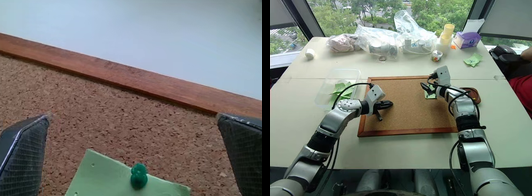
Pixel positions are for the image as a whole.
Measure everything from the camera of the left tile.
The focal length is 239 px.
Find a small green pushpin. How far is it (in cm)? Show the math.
Pixel: (138, 176)
Endpoints: (139, 163), (139, 189)
Apparent size = 189 − 163 = 26 px
Physical size ≈ 1.2 cm
Depth = focal length × physical size / apparent size = 239 × 1.2 / 26 = 11.0 cm
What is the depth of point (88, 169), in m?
0.120
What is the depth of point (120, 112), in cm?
14.2
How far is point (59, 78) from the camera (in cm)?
16.1
